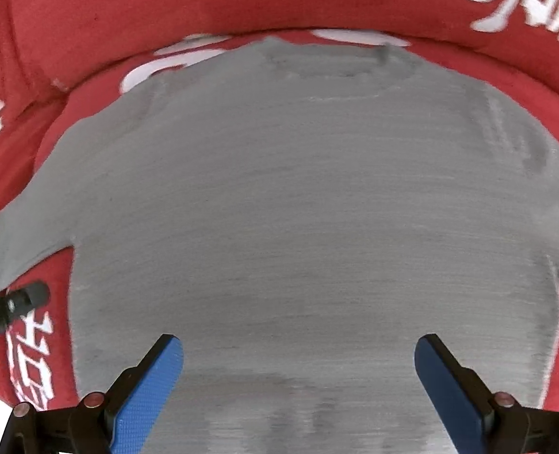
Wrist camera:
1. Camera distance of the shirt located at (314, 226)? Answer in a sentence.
I'd estimate 20.2 cm.
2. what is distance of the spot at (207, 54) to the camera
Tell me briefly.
29.1 cm.
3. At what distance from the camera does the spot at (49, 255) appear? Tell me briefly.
24.1 cm, roughly.
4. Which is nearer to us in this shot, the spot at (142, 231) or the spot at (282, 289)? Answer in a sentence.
The nearer one is the spot at (282, 289).
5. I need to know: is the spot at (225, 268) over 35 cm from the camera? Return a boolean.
false
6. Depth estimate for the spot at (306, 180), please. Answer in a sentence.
That's 21.4 cm.
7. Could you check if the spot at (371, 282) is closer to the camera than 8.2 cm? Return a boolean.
false
